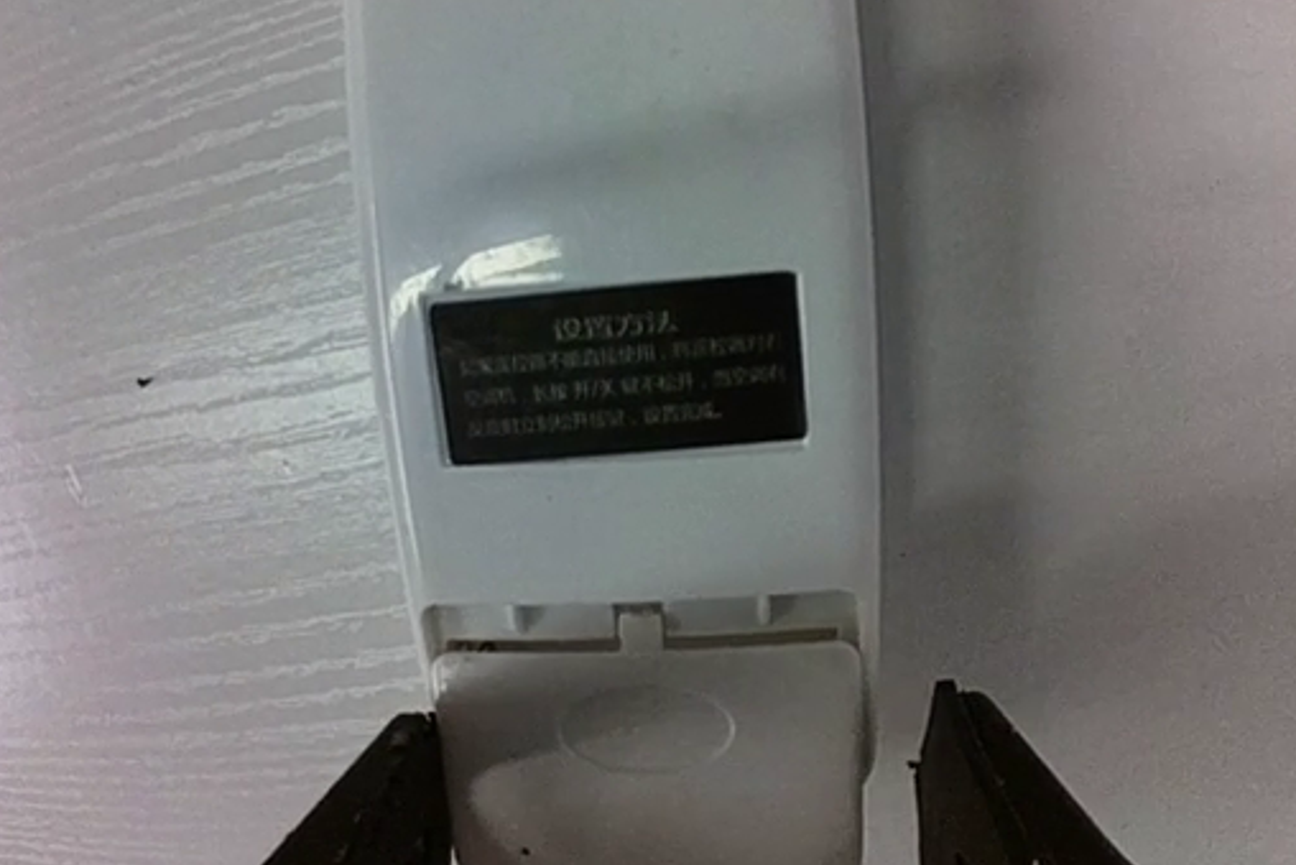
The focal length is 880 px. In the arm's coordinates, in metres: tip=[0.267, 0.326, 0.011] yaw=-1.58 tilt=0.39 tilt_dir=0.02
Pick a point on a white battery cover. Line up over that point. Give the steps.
White battery cover: at (654, 771)
Going straight down, the gripper lands at: (677, 757)
Gap right in the image ≈ -0.002 m
Gap up in the image ≈ 0.000 m
Image right, in the arm's axes = (cos(yaw), sin(yaw)) = (cos(-1.58), sin(-1.58)) = (-0.009, -1.000)
Image up, in the arm's axes = (-sin(yaw), cos(yaw)) = (1.000, -0.009)
Move = gap right · image right + gap up · image up = -0.002 · (-0.009, -1.000) + 0.000 · (1.000, -0.009) = (0.000, 0.002) m
Goal = tip + move = (0.267, 0.326) + (0.000, 0.002) = (0.267, 0.328) m
Distance to move = √(0.000² + 0.002²) = 0.002 m
Lined up already (within 0.02 m)? 0.002 < 0.02, so yes
